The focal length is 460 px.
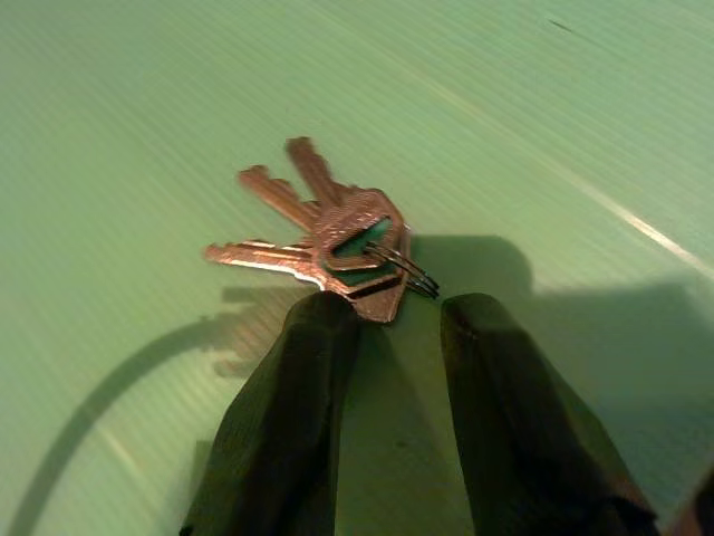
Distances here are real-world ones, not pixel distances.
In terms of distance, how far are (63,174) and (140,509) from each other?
3.99 inches

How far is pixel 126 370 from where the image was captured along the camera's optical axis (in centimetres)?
11.7

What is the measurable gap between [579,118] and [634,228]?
0.03 m

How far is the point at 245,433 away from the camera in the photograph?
64 millimetres

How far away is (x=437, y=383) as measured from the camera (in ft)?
0.34

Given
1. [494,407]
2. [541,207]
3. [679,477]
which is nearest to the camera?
[494,407]

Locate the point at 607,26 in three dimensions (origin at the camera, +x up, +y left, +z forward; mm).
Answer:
(70, -71, 129)

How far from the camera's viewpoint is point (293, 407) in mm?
65

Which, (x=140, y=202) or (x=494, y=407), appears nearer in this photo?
(x=494, y=407)

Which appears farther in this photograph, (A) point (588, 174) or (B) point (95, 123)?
(B) point (95, 123)

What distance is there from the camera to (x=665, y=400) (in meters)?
0.10

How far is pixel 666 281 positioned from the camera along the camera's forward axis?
10.5 centimetres

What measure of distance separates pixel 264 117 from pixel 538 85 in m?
0.08

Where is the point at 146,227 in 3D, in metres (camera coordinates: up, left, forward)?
(0.012, 0.060, 0.128)

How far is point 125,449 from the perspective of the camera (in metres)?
0.11

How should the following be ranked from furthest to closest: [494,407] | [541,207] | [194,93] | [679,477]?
[194,93]
[541,207]
[679,477]
[494,407]

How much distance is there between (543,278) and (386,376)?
0.04 meters

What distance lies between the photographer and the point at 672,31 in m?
0.13

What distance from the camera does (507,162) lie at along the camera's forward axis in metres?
0.12

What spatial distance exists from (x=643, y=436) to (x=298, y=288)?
0.08m

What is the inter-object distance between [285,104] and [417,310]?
73 mm

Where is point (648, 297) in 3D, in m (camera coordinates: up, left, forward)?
(-0.006, -0.067, 0.104)

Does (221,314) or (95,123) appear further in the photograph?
(95,123)
